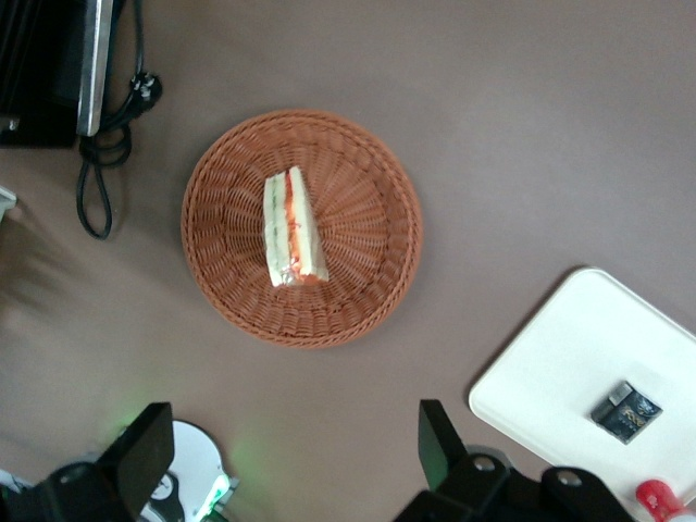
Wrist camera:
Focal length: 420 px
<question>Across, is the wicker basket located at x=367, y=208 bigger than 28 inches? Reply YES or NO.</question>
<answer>NO</answer>
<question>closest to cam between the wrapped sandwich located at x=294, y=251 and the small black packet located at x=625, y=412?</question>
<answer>the wrapped sandwich</answer>
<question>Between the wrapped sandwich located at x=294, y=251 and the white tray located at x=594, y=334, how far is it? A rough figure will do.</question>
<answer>~17 inches</answer>
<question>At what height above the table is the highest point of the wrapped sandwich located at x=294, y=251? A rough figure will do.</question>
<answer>~5 inches</answer>
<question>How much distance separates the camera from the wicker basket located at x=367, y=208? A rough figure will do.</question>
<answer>~21 inches</answer>
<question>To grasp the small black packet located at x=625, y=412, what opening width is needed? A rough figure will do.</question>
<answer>~3 inches</answer>
